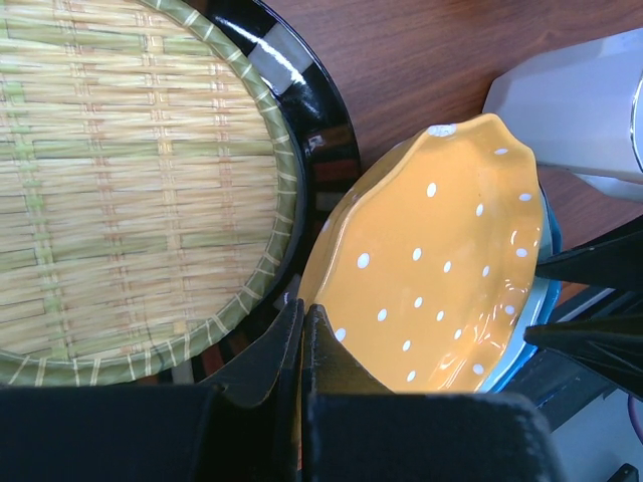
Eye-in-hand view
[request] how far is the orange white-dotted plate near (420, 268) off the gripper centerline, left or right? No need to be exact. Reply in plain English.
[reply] Roughly 58 mm to the right.
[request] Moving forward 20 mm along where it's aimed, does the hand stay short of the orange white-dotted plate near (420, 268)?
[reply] yes
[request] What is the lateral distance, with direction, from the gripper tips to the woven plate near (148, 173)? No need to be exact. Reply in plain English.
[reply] It comes to 76 mm to the left.
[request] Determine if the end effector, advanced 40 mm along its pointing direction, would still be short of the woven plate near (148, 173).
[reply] yes
